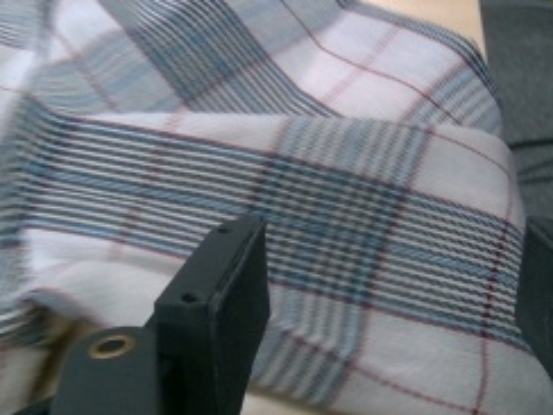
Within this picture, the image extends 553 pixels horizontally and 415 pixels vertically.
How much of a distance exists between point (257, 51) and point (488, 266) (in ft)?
0.39

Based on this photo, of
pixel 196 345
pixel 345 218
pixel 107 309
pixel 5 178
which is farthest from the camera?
pixel 5 178

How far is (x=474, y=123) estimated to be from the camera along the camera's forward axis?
0.16 meters

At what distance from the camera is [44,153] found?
0.17 meters

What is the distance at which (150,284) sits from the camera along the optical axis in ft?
0.38

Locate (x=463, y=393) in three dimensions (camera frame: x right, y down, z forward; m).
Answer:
(0.045, 0.045, 0.112)

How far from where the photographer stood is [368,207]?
0.14 metres

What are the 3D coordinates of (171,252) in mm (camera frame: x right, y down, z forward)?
(-26, 12, 131)

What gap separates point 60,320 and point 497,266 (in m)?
0.11

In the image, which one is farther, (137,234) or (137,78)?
(137,78)

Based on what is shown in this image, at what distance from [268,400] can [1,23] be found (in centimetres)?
19.3

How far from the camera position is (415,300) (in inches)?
4.99

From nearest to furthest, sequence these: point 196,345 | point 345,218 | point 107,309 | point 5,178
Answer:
point 196,345, point 107,309, point 345,218, point 5,178

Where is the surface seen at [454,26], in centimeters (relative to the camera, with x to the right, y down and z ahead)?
(6.9, -7.0, 18.4)

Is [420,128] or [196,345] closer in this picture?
[196,345]

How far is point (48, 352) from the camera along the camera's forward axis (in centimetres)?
10.9

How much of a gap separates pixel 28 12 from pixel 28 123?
0.07 m

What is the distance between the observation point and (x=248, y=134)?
14.9 centimetres

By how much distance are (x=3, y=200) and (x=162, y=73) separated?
0.223ft

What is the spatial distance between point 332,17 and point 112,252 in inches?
4.84

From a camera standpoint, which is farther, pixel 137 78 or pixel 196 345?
pixel 137 78

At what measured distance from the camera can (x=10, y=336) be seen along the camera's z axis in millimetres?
103

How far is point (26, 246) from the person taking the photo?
155mm
